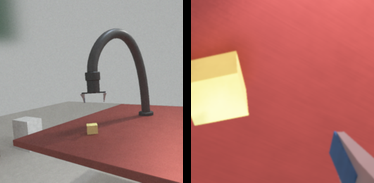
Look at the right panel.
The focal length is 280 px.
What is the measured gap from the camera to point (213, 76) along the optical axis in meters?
0.22

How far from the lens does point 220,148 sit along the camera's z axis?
1.050 ft

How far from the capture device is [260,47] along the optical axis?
0.26m

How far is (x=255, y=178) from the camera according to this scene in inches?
14.10

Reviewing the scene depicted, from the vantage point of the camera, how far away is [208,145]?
31.5 centimetres

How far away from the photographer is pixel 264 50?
0.26 m
